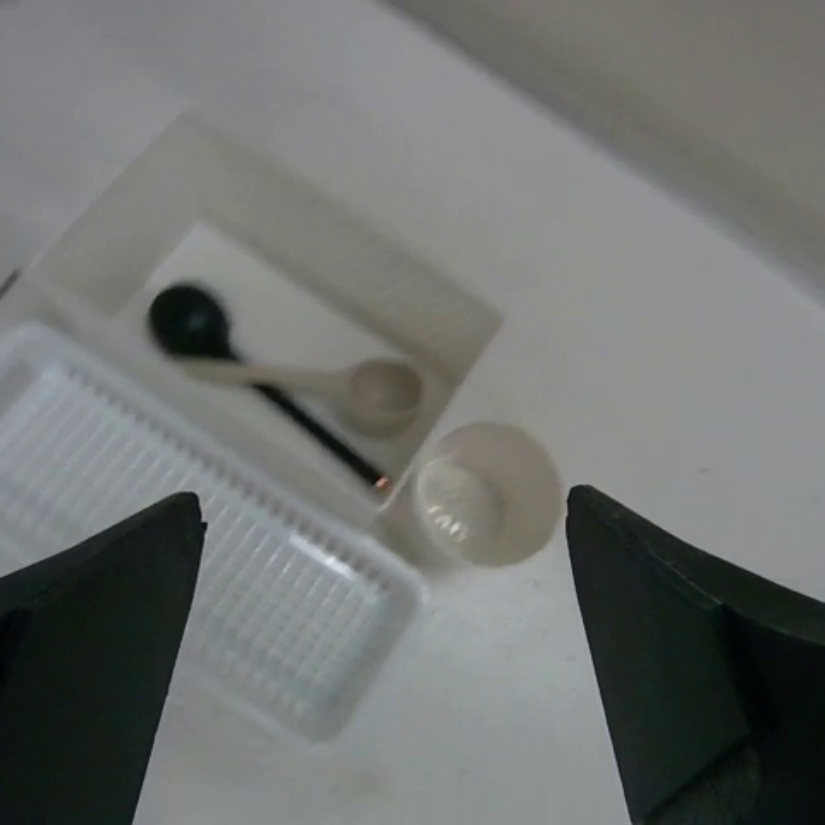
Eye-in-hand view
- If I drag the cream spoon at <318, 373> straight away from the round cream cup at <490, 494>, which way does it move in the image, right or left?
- left
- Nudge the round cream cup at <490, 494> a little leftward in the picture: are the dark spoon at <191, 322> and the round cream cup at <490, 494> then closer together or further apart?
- closer together
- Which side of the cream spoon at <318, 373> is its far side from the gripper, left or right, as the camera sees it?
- left
